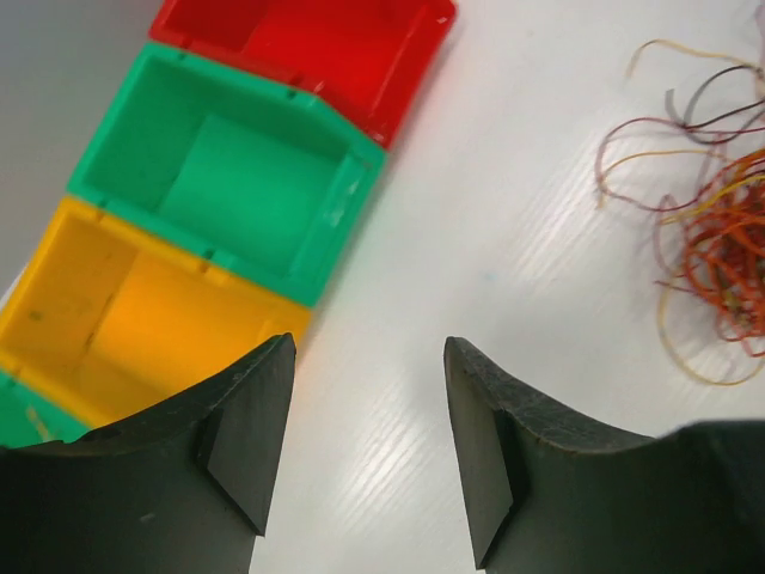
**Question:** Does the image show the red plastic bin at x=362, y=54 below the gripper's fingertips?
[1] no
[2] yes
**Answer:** [1]

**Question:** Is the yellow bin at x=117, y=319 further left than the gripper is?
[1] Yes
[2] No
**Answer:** [1]

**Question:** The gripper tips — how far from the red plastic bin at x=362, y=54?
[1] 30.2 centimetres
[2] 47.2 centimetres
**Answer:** [1]

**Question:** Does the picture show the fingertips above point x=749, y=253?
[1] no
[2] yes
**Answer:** [1]

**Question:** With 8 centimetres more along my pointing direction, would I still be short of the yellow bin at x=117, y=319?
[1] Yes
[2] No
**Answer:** [1]

